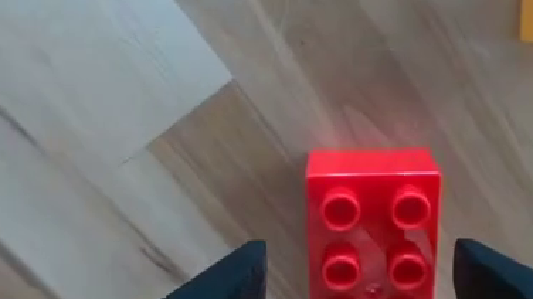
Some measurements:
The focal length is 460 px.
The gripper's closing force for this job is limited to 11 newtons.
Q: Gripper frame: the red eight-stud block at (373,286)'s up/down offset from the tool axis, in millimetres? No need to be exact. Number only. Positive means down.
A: +8
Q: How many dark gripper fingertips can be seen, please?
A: Two fingertips.
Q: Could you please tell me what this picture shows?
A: It shows a red toy building block with round studs on a wood-look surface, with two dark gripper fingertips at the bottom edge.
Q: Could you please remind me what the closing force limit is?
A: 11 newtons.
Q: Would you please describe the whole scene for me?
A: A glossy red building block with round studs on top sits on a surface patterned like wooden planks in pale grey and brown tones. Two dark gripper fingertips reach in from the bottom edge, one on either side of the block. A small part of a yellow-orange object can also be seen at the upper right edge.
